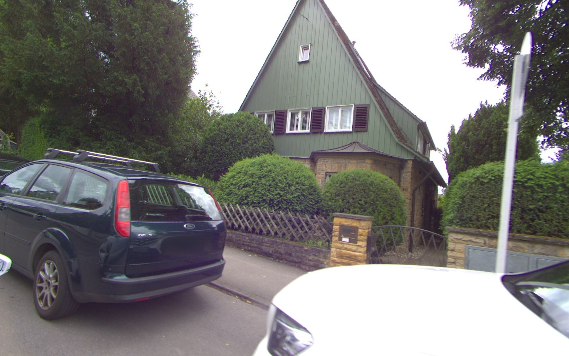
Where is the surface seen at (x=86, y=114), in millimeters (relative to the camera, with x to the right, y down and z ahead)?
(-7620, -2611, 11188)

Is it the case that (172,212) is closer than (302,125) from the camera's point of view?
Yes

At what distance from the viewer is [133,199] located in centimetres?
279

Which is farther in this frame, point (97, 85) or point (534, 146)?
point (534, 146)

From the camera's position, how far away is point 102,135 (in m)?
10.9

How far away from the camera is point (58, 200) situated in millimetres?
3654

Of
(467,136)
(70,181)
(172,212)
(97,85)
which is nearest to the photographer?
(70,181)

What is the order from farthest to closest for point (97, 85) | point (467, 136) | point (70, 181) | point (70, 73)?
point (467, 136) > point (97, 85) > point (70, 73) > point (70, 181)

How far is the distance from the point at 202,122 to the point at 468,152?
12418 mm

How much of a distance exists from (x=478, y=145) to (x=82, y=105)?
55.8 ft

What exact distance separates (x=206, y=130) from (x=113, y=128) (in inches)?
134

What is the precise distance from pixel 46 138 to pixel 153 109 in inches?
200

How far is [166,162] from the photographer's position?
39.2ft

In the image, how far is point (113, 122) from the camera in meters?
10.9

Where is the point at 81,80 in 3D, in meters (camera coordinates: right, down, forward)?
(-6.85, -3.42, 9.82)

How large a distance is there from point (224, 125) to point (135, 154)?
3297mm

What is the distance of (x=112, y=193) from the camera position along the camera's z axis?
2.68 meters

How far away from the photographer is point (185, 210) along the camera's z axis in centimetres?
399

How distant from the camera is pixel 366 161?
9.87 m

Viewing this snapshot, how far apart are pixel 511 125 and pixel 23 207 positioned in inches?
203

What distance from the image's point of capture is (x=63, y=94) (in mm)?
11089

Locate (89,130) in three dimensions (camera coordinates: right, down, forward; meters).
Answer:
(-7.83, -2.12, 11.69)

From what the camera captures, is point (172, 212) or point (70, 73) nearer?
point (172, 212)
